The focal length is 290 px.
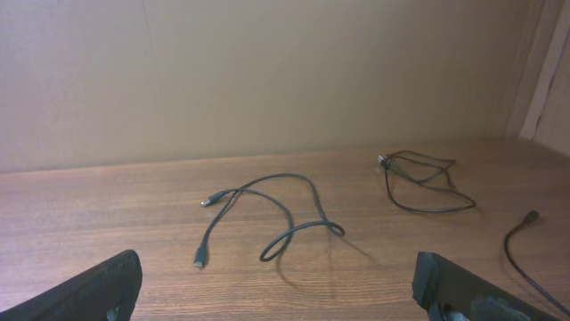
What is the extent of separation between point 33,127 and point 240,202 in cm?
51.0

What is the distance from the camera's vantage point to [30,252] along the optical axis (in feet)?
1.291

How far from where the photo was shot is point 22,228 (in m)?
0.445

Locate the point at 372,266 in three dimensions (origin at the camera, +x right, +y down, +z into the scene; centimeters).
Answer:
(10.4, 12.2, 33.0)

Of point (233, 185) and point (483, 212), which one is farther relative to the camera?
point (233, 185)

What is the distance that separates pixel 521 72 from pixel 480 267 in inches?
18.76

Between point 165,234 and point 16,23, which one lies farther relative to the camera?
point 16,23

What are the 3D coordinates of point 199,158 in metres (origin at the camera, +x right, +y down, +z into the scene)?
(-0.188, -0.003, 0.654)

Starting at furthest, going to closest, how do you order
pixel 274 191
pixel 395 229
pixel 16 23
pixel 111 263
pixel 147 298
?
pixel 16 23, pixel 274 191, pixel 395 229, pixel 147 298, pixel 111 263

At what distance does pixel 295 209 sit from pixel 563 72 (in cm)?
56.7

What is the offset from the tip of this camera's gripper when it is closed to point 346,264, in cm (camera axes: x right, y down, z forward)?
(7.5, 8.7, 24.0)

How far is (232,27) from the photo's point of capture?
21.12 inches

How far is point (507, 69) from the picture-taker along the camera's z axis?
0.578m

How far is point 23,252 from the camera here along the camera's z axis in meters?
0.394

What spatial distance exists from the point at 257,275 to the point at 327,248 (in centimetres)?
9.3

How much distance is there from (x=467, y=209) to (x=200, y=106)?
20.05 inches

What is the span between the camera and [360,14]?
1.741ft

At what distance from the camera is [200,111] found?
1.993 feet

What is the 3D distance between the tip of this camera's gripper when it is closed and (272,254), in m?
0.277

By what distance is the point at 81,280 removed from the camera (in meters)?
0.070

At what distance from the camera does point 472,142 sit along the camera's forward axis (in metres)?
0.618

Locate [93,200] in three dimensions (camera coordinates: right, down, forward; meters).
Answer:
(-0.336, 0.072, 0.509)

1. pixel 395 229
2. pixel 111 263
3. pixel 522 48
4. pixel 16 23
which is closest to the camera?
pixel 111 263

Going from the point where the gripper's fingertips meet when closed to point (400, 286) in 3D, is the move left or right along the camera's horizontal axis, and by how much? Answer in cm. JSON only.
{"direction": "right", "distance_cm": 12.5}

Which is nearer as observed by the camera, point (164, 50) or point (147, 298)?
point (147, 298)

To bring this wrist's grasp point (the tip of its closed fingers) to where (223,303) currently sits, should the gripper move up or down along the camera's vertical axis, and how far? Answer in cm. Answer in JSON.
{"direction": "down", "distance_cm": 11.5}

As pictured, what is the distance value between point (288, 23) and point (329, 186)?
31.0cm
